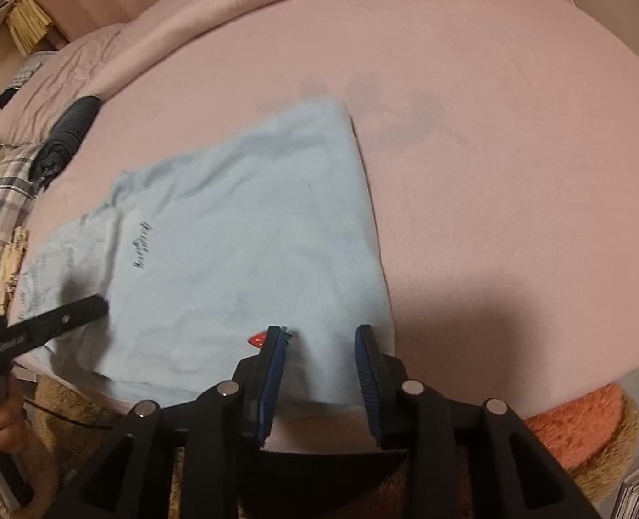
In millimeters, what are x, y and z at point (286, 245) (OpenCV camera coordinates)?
(-17, -7, 143)

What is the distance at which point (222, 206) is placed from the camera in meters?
0.17

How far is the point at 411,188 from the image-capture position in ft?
0.46

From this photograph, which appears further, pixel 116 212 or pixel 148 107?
pixel 148 107

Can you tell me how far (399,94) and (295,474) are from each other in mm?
243

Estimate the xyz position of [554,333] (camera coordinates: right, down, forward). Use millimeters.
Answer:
(110, 34, 94)

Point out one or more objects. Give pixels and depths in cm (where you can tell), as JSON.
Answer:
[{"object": "dark rolled garment", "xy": [66, 137]}, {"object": "pink bed", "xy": [504, 157], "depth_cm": 13.2}]

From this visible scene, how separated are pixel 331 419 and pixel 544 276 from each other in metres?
0.12

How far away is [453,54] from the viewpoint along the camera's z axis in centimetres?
17.9

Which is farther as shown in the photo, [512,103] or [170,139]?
[170,139]

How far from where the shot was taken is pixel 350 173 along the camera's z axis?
0.15m

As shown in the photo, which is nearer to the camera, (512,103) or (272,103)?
(512,103)

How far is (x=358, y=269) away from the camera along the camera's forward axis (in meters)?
0.13

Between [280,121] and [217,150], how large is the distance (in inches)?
1.90

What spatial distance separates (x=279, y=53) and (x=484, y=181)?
0.27m

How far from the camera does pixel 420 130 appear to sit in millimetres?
155

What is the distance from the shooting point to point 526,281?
4.21 inches

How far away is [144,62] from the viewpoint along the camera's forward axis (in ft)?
1.42
